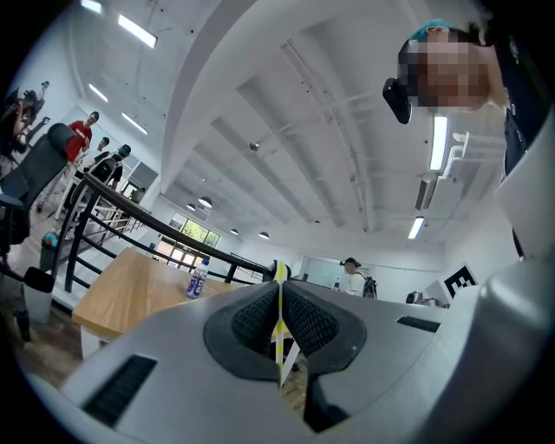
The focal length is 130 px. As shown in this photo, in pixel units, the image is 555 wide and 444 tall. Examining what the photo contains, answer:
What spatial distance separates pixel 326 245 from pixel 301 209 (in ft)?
6.777

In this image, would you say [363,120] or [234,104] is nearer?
[363,120]

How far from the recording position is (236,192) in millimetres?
5960

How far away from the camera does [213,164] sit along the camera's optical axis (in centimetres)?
446.3

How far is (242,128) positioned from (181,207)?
573.2 centimetres

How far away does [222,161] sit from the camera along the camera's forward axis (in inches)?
174.60

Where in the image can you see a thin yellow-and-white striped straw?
(280, 322)

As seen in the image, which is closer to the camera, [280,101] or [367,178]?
[280,101]

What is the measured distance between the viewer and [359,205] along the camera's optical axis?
3702 mm

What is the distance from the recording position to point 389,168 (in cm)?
235.6

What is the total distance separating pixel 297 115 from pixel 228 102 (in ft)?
5.689

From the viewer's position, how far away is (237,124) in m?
2.991

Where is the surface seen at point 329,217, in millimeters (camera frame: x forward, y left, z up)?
(5434, -2216, 96)

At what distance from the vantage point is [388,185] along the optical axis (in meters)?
2.754

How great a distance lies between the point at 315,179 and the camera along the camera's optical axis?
12.602 feet

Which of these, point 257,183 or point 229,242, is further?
point 229,242

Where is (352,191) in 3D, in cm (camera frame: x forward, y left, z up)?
(363.1, -224.5, 86.0)

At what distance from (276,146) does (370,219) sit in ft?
13.108
